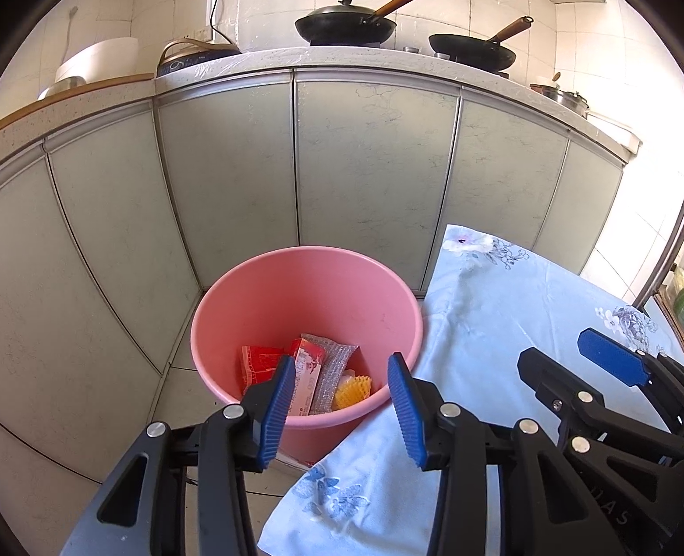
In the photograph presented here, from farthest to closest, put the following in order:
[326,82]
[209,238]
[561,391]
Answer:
[209,238], [326,82], [561,391]

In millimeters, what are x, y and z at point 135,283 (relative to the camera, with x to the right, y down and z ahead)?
(-506, 5, 520)

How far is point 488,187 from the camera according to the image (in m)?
0.655

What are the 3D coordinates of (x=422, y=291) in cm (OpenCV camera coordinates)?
(27.9, 4.5, 90.5)

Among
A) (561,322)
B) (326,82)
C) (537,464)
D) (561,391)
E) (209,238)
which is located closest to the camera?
(537,464)

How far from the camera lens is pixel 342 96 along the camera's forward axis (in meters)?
0.522

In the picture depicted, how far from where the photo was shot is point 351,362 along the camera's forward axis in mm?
398

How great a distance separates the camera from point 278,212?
2.348 feet

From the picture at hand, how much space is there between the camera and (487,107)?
51.0cm

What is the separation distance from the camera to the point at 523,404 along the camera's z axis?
0.594ft

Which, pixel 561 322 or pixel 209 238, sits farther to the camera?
pixel 209 238

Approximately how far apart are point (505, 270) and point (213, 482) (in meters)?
0.386

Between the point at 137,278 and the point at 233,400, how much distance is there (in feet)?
1.858

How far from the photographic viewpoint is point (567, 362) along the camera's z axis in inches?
8.35

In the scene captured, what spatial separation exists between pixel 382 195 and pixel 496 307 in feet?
1.600

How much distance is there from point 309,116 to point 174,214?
0.484 metres

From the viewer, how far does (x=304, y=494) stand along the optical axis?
0.416ft

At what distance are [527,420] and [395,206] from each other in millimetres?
695

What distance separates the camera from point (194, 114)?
519mm

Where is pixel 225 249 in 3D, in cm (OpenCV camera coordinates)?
(-36.4, -9.2, 78.7)

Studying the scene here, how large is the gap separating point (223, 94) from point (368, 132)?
372 millimetres

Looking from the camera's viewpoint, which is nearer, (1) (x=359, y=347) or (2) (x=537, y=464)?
(2) (x=537, y=464)
